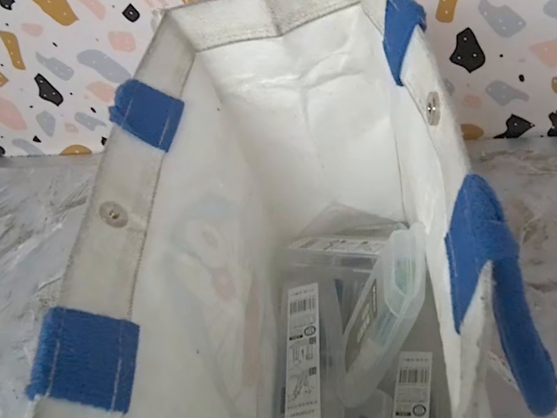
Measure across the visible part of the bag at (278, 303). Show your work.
Physical size ≈ 17.4 cm
Opposite edges: (62, 303), (526, 303)
Size in pixels = 526 - 62 = 464 px
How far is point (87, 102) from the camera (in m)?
0.687
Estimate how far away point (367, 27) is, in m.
0.365
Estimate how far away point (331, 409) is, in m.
0.365
